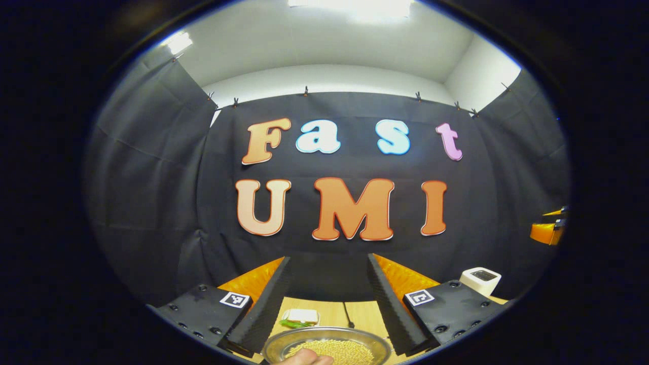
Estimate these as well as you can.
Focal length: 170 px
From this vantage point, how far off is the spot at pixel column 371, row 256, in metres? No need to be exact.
0.14
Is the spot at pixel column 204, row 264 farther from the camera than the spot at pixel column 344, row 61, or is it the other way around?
spot at pixel column 344, row 61
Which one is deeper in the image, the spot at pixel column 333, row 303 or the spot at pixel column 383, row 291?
spot at pixel column 333, row 303
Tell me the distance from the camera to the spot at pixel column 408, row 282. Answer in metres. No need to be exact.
0.08
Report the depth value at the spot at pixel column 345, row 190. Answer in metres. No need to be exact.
0.69
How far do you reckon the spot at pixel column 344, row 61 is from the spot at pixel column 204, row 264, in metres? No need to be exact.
2.68
